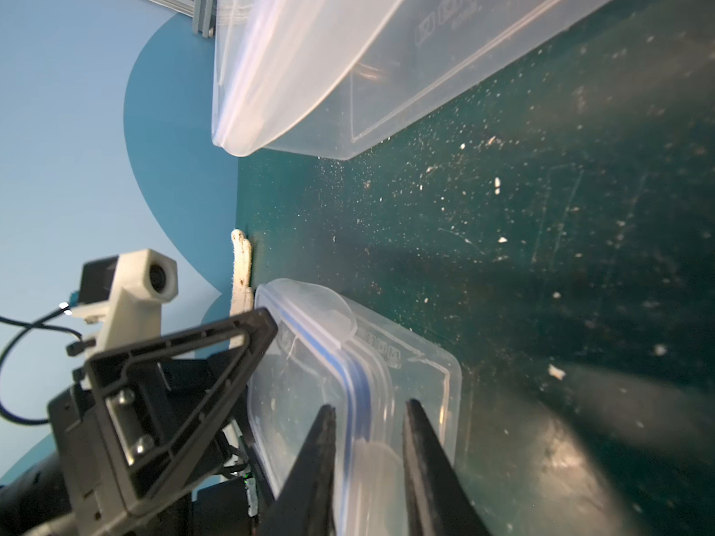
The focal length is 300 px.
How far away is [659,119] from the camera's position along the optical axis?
0.07m

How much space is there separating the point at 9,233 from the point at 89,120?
0.21 m

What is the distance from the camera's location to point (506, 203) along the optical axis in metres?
0.11

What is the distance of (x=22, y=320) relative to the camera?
483 mm

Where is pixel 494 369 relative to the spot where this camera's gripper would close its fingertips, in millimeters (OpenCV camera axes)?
(49, -12, 15)

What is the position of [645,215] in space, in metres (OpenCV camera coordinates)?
(0.075, -0.013, 0.077)

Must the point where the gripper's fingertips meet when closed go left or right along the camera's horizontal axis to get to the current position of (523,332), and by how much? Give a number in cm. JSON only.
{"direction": "right", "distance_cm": 5.5}

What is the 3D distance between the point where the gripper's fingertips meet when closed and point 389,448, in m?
0.02

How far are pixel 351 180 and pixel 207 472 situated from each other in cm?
18.1

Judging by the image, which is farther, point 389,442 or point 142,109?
point 142,109

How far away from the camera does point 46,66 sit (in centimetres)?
49.2

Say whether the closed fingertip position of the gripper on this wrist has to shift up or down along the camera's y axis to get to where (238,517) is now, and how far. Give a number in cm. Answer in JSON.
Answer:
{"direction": "down", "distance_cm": 19.7}

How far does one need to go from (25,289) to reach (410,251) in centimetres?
66.1

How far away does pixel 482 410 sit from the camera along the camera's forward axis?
11.6cm

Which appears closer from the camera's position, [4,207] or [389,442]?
[389,442]

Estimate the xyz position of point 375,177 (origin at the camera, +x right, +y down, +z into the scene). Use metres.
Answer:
(0.011, -0.052, 0.183)

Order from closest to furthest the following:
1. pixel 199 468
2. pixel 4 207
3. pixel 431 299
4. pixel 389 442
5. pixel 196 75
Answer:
pixel 389 442 → pixel 431 299 → pixel 199 468 → pixel 4 207 → pixel 196 75

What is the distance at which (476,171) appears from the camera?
0.12m

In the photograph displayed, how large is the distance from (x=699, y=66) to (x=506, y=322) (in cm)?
8.0

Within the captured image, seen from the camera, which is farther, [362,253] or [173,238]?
[173,238]

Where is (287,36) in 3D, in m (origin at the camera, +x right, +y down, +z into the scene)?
(-0.020, -0.061, 0.082)

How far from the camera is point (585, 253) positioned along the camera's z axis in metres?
0.09

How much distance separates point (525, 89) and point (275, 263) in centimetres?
30.1

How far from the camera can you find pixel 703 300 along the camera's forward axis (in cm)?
6.8

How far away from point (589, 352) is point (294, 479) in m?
0.09

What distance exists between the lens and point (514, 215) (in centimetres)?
10.7

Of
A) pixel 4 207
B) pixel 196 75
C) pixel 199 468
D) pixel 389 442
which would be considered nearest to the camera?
pixel 389 442
